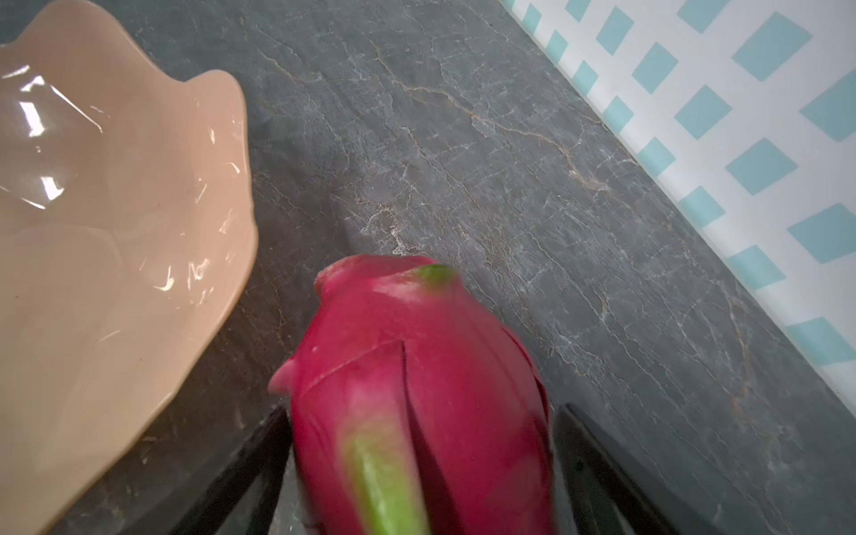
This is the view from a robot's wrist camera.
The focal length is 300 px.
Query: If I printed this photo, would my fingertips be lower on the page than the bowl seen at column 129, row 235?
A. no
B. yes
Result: B.
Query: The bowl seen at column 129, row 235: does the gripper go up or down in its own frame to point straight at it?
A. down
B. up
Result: B.
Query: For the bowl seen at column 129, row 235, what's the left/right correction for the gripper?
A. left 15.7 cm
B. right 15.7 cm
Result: A.
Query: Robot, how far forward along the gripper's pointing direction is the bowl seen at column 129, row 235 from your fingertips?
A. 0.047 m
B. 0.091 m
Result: B.
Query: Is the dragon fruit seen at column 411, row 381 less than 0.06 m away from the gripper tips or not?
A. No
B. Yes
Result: B.
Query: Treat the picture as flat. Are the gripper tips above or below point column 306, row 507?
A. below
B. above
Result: B.
